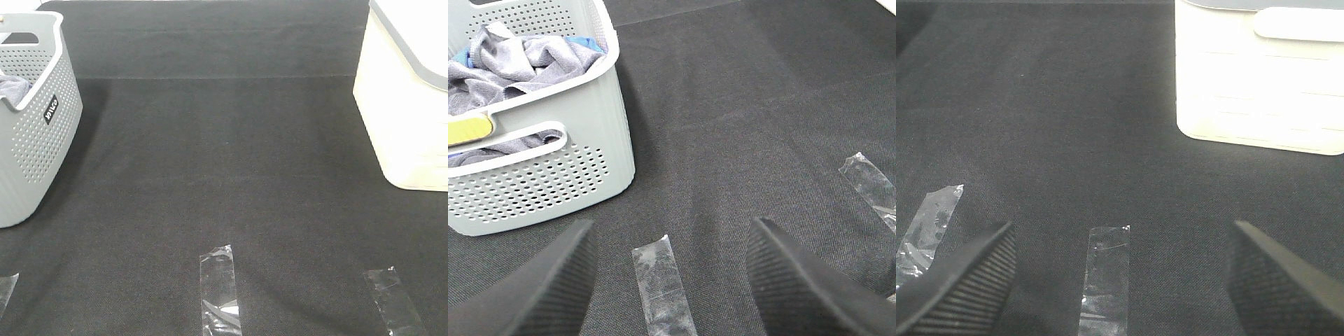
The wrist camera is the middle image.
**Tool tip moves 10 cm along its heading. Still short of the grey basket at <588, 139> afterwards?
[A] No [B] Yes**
B

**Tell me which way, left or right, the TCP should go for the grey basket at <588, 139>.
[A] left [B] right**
A

